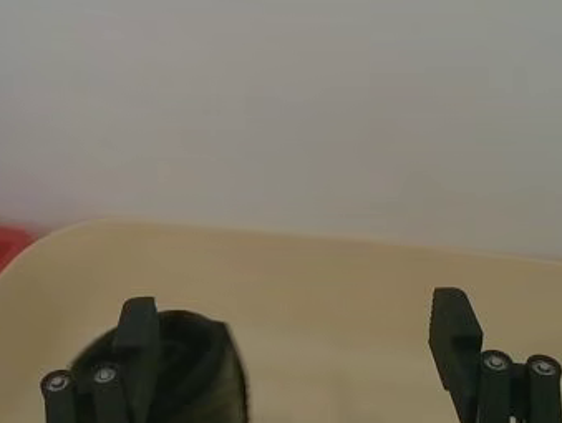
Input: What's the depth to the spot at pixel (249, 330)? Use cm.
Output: 38.6 centimeters
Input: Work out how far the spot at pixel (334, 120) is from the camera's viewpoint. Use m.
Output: 0.327 meters
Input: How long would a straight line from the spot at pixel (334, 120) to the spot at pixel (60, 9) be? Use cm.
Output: 15.3 centimeters
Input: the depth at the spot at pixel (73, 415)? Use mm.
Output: 140 millimeters
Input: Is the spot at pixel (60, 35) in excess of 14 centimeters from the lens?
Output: yes
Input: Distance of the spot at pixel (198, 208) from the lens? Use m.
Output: 0.386 meters
